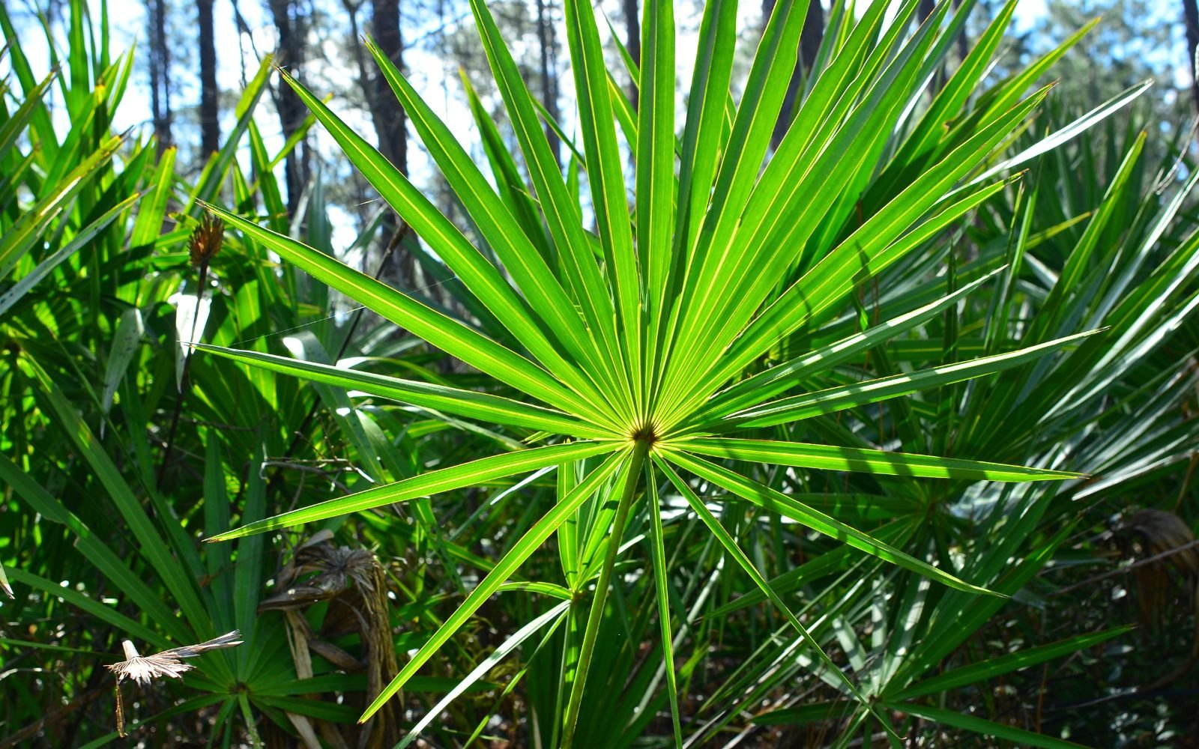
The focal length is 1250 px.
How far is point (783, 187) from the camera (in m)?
1.192
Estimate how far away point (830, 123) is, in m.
1.179
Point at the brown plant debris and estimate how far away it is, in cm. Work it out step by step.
Position in the image: (159, 665)
Opposite edges: (117, 686), (237, 631)
Span in the image = sqrt((237 - 117)^2 + (686 - 631)^2) = 132 px
True span ≈ 13.0 cm
Depth = focal length * true span / span in the image = 1250 * 13.0 / 132 = 123.1 cm
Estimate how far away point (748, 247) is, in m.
1.228
